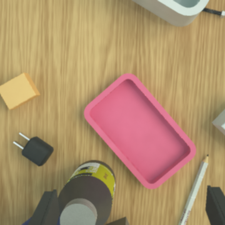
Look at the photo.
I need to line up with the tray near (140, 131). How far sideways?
right: 1.5 cm

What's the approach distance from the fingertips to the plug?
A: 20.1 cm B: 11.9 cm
A

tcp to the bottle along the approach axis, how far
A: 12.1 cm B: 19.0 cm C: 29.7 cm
A

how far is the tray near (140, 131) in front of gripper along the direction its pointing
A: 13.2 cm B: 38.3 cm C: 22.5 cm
C

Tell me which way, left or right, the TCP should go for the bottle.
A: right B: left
B

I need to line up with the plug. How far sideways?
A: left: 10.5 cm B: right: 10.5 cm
A

